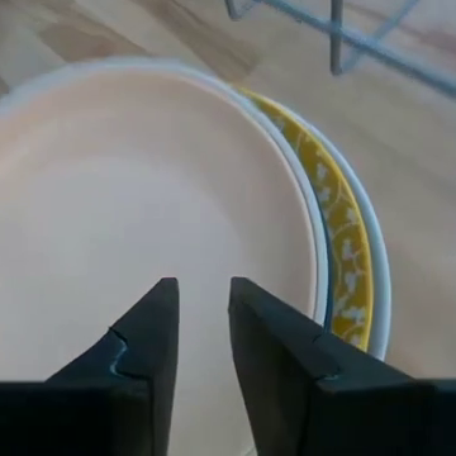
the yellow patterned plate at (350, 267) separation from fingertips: 72 mm
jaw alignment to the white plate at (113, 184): 41 mm left / 6 mm up
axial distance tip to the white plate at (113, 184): 92 mm
